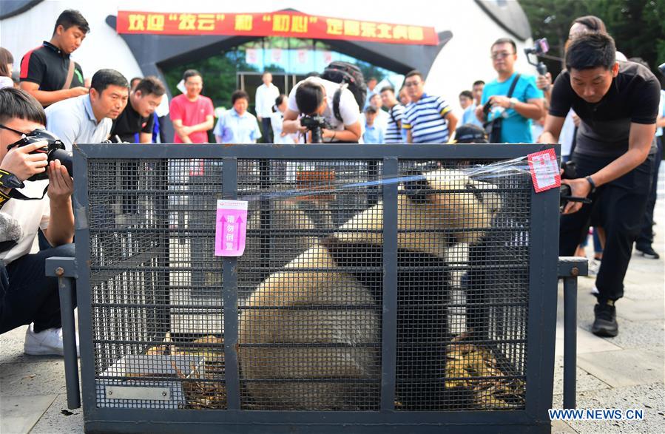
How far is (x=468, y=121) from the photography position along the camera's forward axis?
7.03m

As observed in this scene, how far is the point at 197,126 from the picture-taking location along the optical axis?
7750 millimetres

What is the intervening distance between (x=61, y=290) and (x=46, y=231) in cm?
92

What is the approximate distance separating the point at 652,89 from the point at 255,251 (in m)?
2.58

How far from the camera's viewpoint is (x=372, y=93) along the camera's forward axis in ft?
42.9

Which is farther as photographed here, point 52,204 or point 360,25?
point 360,25

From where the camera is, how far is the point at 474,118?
22.9ft

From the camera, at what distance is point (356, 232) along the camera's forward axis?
2.02 m

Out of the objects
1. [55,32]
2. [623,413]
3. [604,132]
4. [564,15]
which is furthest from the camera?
[564,15]

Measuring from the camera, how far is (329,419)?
6.91 ft

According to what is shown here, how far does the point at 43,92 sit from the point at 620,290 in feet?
14.9

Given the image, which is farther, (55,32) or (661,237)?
(661,237)

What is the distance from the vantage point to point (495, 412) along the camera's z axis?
2113mm

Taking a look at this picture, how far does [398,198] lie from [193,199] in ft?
2.58

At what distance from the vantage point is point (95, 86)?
355cm

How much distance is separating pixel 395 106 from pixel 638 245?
3.29m

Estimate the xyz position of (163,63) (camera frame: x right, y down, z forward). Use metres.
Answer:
(-4.88, -4.45, 15.36)

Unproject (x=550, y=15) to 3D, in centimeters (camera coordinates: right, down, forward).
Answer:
(1424, -1318, 3462)

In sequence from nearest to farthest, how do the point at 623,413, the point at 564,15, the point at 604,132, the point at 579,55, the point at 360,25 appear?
the point at 623,413, the point at 579,55, the point at 604,132, the point at 360,25, the point at 564,15

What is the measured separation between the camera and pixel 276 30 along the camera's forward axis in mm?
15305

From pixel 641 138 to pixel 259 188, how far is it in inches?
95.2

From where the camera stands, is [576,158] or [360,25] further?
[360,25]

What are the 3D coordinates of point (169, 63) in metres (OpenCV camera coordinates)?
(-4.79, -4.49, 15.56)
